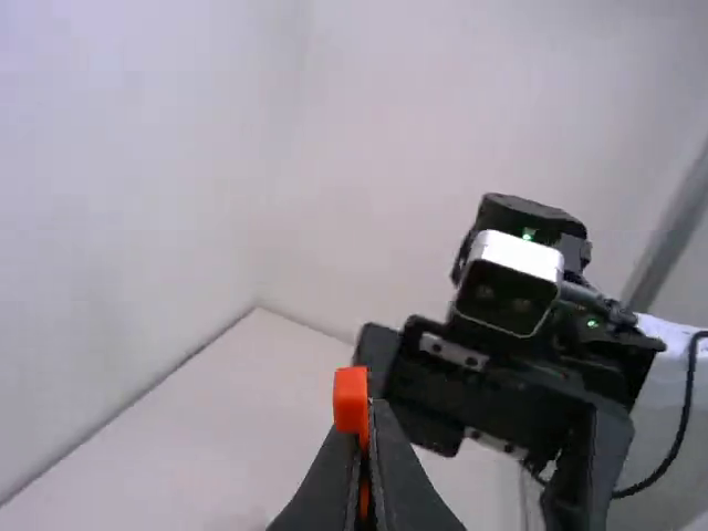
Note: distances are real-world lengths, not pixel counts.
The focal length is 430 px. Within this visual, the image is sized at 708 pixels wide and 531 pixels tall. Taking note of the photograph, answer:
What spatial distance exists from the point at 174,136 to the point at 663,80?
81.8 centimetres

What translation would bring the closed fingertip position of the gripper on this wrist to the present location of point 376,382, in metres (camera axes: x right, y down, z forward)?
(0.006, 0.017, 0.104)

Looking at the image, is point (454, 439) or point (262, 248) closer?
point (454, 439)

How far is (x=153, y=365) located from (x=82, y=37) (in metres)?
0.532

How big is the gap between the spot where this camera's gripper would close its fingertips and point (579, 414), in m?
0.163

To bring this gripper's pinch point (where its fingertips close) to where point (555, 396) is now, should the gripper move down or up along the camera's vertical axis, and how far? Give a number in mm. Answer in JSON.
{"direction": "down", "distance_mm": 28}

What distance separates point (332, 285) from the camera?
1.045 meters

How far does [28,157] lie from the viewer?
43.1 centimetres

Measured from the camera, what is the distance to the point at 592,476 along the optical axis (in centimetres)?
18.2

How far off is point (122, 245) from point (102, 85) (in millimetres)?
212

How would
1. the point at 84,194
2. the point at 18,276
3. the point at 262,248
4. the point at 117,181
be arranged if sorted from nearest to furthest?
the point at 18,276 < the point at 84,194 < the point at 117,181 < the point at 262,248

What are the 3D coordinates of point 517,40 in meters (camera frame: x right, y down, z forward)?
(0.282, -0.422, 0.787)

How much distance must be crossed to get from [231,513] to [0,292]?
0.398 m

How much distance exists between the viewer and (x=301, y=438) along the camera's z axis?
0.752 metres

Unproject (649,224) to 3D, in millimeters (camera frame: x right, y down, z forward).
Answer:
(547, -87, 817)

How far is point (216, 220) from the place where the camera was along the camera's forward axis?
2.649 ft

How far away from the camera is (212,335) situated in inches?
37.05

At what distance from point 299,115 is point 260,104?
13.8 cm

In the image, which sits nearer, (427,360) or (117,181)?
(427,360)

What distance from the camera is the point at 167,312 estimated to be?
75.5cm

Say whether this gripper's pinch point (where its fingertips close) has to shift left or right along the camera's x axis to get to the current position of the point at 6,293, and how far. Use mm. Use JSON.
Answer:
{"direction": "left", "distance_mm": 383}

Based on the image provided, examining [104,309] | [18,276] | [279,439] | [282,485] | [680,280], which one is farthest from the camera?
[680,280]

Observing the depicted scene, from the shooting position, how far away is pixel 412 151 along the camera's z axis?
2.951 ft

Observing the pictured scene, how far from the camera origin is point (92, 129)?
1.606 feet

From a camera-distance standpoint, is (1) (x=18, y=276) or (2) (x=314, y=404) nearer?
(1) (x=18, y=276)

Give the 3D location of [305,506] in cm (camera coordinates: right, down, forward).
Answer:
(-0.8, 3.1, 5.7)

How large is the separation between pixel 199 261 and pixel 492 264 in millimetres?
710
